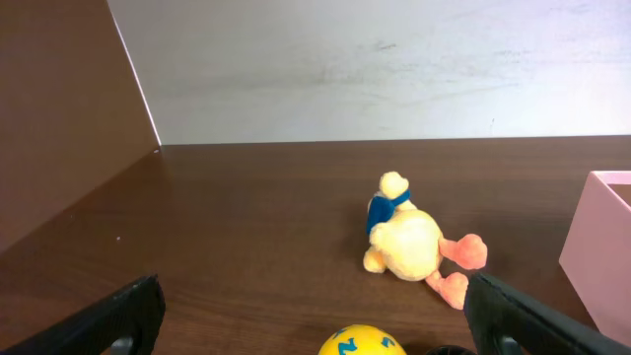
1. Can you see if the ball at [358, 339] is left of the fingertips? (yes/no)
no
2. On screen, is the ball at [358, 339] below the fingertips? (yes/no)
yes
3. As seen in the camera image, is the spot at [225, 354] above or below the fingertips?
below
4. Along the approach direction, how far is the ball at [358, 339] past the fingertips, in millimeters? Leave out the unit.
65
